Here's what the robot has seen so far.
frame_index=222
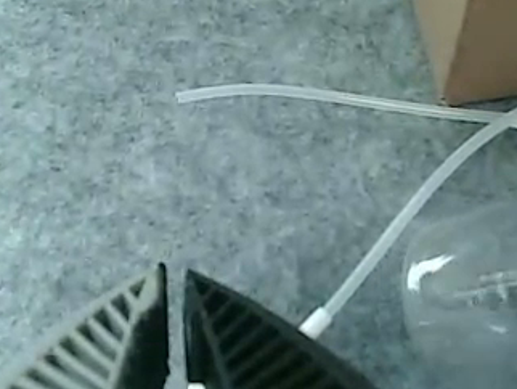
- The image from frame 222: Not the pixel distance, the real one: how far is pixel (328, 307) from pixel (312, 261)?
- Straight line: 1.2 cm.
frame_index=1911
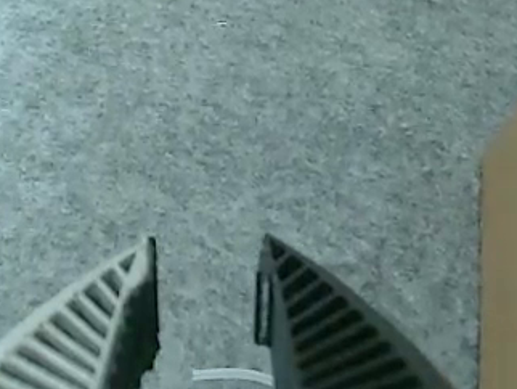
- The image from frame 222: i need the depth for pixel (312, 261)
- Its depth is about 17.1 cm.
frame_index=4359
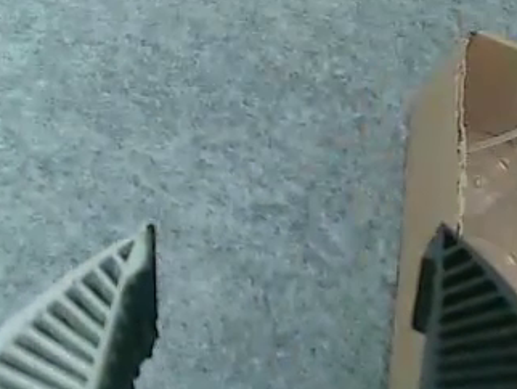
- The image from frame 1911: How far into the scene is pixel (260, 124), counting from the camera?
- The depth is 32.1 cm.
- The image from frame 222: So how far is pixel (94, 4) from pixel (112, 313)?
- Roughly 11.7 cm in a straight line.
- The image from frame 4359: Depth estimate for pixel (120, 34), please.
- Pixel (120, 34) sits about 35.8 cm away.
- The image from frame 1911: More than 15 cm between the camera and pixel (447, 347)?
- Yes
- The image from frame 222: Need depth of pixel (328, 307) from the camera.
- Looks like 16.6 cm.
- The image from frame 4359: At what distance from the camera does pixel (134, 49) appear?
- Approximately 35.6 cm.
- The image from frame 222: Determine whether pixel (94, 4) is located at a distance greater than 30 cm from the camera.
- No
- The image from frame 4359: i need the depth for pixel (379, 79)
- Around 39.1 cm.
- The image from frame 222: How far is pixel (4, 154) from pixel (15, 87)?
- 2.0 cm or so.
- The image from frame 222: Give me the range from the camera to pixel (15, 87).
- About 19.6 cm from the camera.
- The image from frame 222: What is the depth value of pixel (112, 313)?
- It's about 11.4 cm away.
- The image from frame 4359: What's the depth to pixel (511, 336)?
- I'd estimate 10.4 cm.
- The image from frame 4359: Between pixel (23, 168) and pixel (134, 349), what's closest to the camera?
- Pixel (134, 349) is nearer the lens.
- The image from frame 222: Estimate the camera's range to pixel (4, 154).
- About 18.9 cm from the camera.
